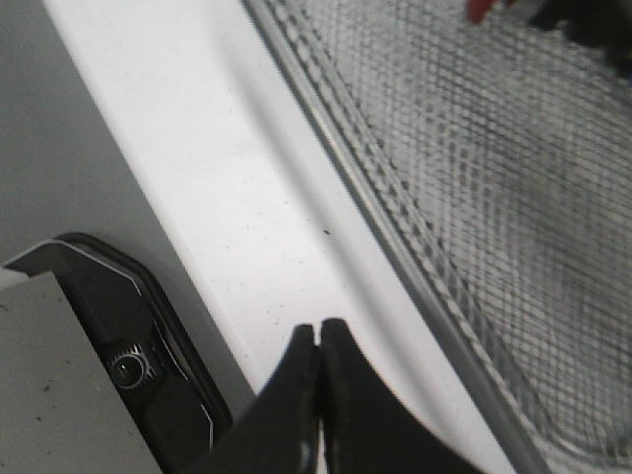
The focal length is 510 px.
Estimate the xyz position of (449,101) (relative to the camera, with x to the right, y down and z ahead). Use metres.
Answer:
(0.059, -0.059, 0.225)

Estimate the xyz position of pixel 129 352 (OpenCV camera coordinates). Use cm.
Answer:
(-28.0, 17.2, 78.0)

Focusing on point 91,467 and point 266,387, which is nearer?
point 266,387

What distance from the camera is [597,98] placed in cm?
22.0

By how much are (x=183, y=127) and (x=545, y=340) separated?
18.4 cm

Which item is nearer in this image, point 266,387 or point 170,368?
point 266,387

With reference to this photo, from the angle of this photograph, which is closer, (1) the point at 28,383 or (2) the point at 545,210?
(2) the point at 545,210

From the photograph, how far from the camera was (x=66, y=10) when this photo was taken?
0.777 ft

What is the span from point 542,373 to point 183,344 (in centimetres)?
73.2

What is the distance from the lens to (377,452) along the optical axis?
0.066 metres

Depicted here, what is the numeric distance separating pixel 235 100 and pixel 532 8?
0.137 m

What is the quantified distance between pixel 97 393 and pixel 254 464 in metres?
0.720

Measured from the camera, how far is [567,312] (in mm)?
222

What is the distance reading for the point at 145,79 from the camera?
23.4 centimetres

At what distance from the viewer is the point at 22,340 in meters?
0.624

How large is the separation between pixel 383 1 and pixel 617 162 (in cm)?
12.3

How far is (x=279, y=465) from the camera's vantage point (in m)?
0.064

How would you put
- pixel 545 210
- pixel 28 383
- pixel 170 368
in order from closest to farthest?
pixel 545 210
pixel 28 383
pixel 170 368

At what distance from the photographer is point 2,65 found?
0.974 m

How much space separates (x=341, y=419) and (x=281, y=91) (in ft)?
0.601

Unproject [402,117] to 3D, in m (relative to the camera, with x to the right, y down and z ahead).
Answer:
(0.039, -0.053, 0.228)

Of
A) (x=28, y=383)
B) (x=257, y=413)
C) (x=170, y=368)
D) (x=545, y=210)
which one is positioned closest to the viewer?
(x=257, y=413)

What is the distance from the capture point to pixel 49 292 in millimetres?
720
